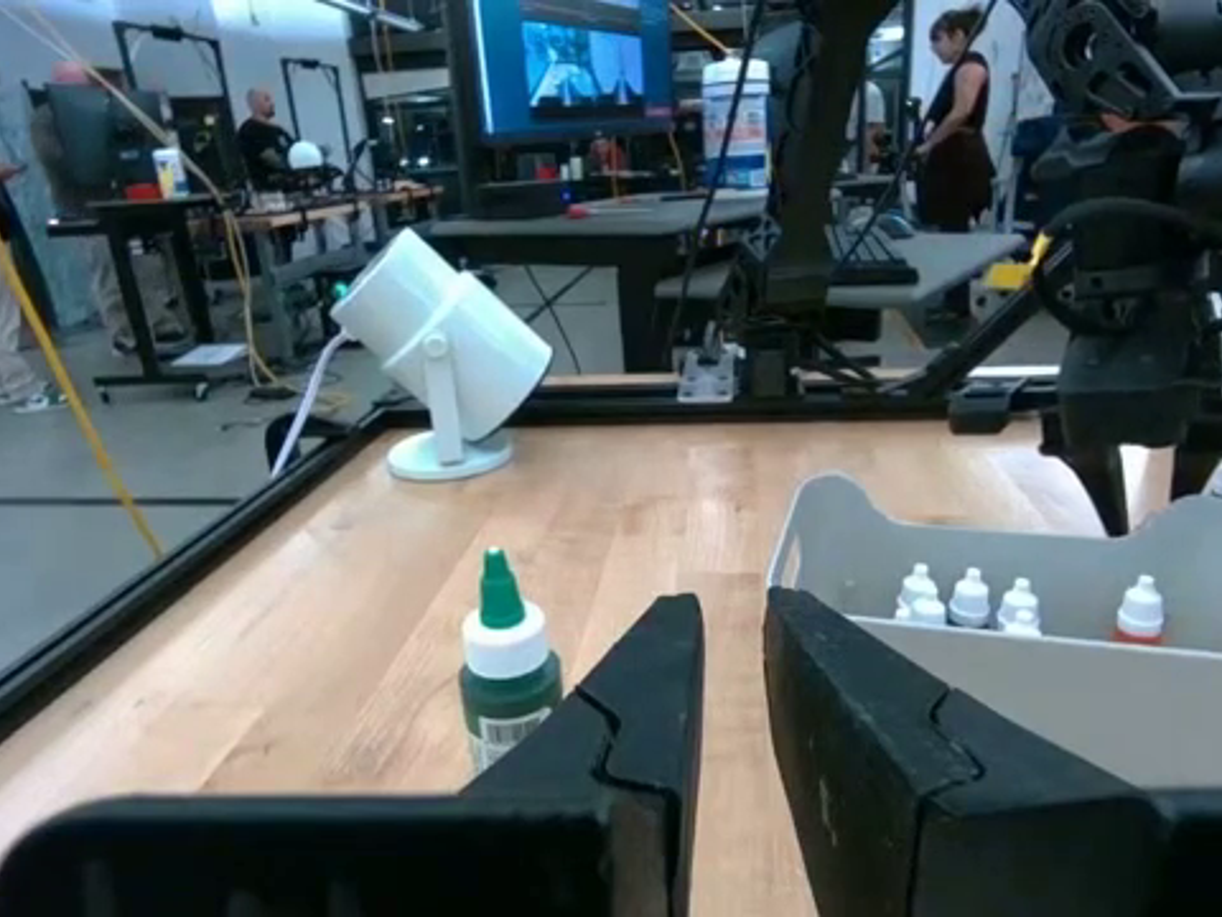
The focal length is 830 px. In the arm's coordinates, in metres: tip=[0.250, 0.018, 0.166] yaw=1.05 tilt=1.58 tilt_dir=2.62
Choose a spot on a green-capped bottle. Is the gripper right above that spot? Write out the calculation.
Green-capped bottle: at (505, 668)
Going straight down, the gripper lands: below the picture
Offset right in the picture ~ -0.061 m
Offset up in the picture ~ 0.132 m
Picture right, in the arm's axes = (cos(yaw), sin(yaw)) = (cos(1.05), sin(1.05)) = (0.498, 0.867)
Picture up, in the arm's axes = (-sin(yaw), cos(yaw)) = (-0.867, 0.498)
Move = offset right * picture right + offset up * picture up = -0.061 * (0.498, 0.867) + 0.132 * (-0.867, 0.498) = (-0.145, 0.013) m
Goal = tip + move = (0.250, 0.018) + (-0.145, 0.013) = (0.105, 0.031) m
Length of the move = sqrt((-0.145)**2 + 0.013**2) = 0.146 m
Lined up (within 0.02 m)? 0.146 >= 0.02, so no
